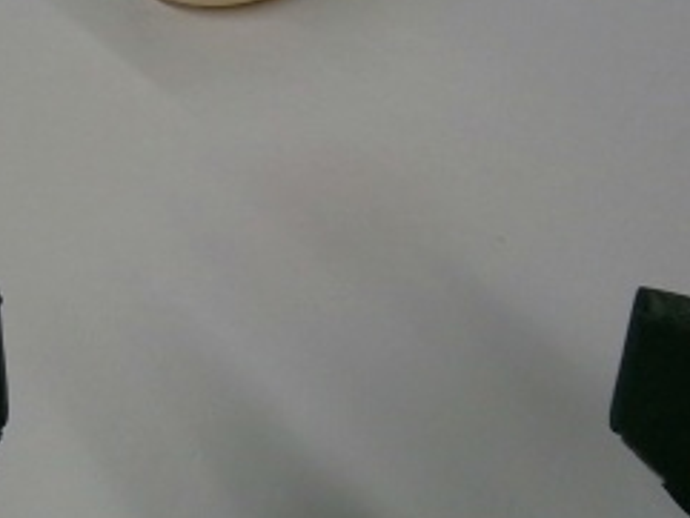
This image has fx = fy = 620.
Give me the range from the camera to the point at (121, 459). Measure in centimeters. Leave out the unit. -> 16.3
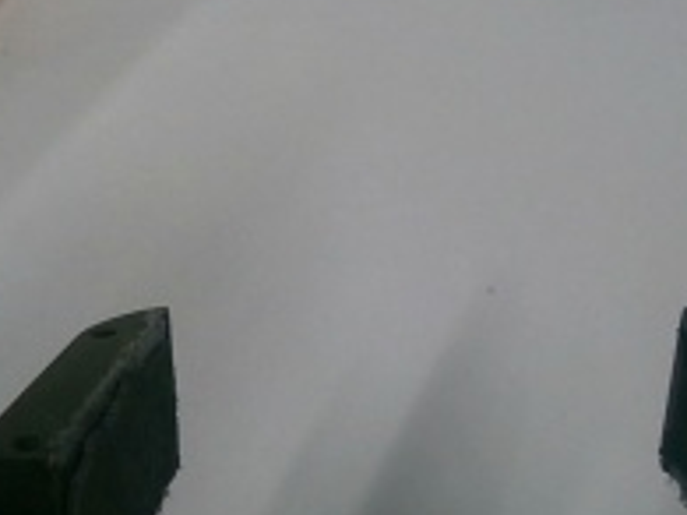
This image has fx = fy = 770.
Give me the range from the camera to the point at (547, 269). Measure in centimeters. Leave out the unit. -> 17.2
